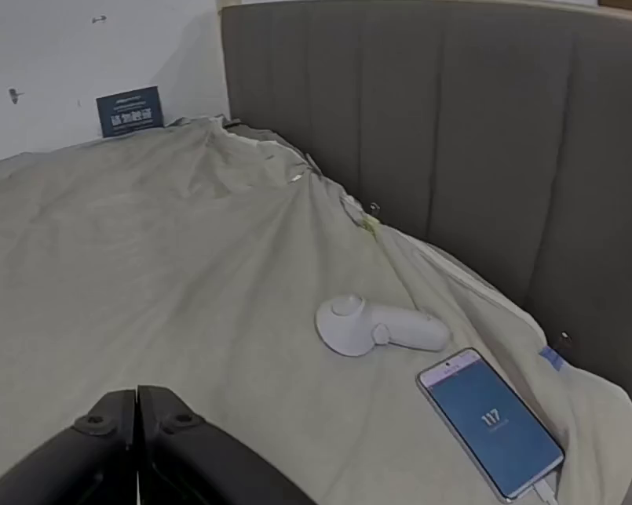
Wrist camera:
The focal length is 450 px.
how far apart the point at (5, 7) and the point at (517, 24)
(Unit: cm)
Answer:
I'd say 110.8 cm.
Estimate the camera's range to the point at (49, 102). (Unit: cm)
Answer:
96.5 cm or so.
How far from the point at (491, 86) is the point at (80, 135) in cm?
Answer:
Roughly 103.8 cm.
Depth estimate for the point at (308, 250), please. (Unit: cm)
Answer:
Roughly 55.8 cm.
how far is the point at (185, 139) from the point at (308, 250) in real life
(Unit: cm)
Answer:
About 54.3 cm.
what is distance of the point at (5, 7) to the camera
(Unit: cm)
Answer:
It's roughly 79.0 cm from the lens.
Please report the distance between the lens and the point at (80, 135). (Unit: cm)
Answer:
The depth is 104.8 cm.
